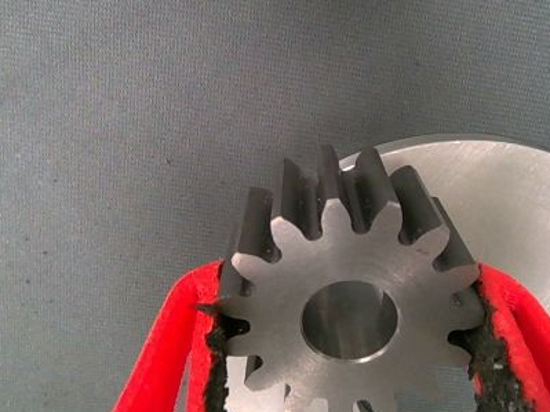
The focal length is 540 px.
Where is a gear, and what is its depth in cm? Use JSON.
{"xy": [381, 287], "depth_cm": 8.1}
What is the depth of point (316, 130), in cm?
13.9
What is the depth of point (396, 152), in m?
0.134
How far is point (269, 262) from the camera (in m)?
0.080
